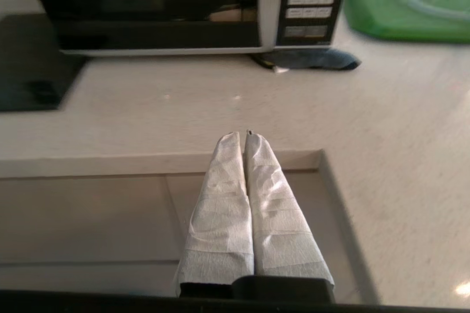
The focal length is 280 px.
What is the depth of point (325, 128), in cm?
39.1
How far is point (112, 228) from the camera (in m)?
0.51
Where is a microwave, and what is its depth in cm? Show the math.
Location: (102, 27)
Edge pixels: (53, 28), (334, 28)
Apparent size = 334 - 53 = 281 px
Real size: about 47.3 cm
Distance from the camera = focal length * real size / apparent size = 280 * 47.3 / 281 = 47.1 cm
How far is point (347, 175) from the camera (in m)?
0.33
